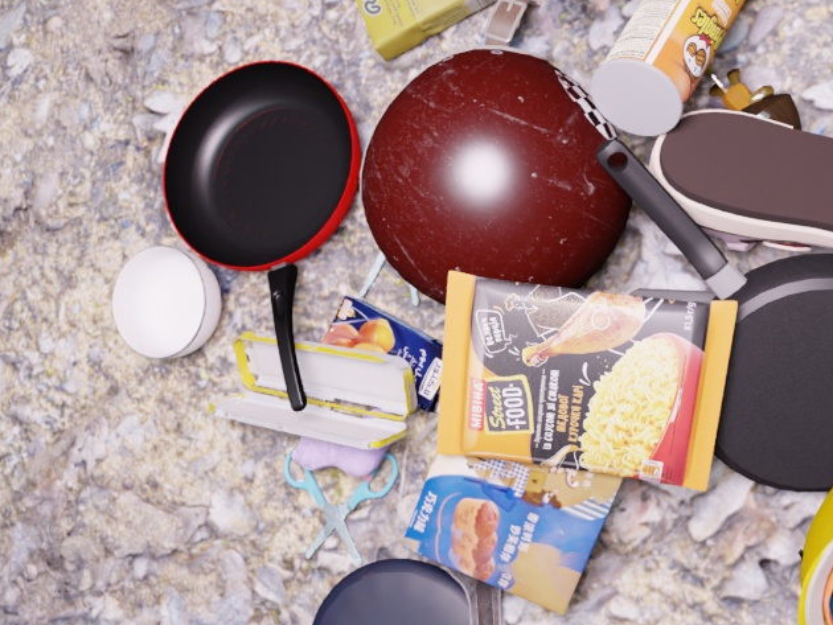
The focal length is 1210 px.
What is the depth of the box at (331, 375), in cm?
113.9
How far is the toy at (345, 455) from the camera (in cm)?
116.0
